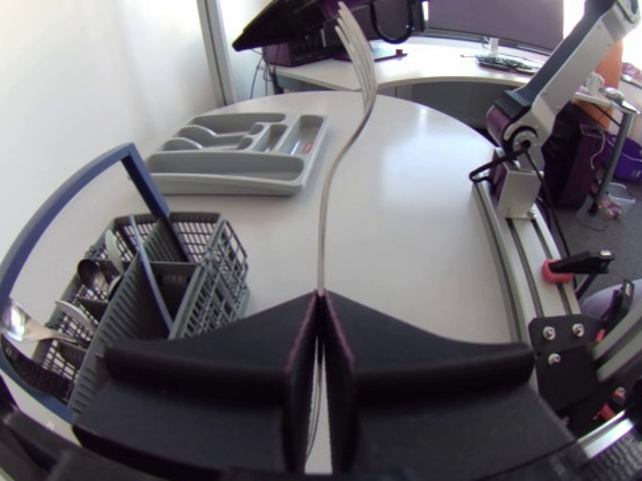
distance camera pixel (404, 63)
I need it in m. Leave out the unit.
1.156

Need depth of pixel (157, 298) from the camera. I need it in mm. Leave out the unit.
236

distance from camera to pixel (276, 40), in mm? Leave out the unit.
242

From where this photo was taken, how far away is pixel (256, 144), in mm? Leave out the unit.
546

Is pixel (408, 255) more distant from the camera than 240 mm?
yes

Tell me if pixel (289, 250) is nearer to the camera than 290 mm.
no

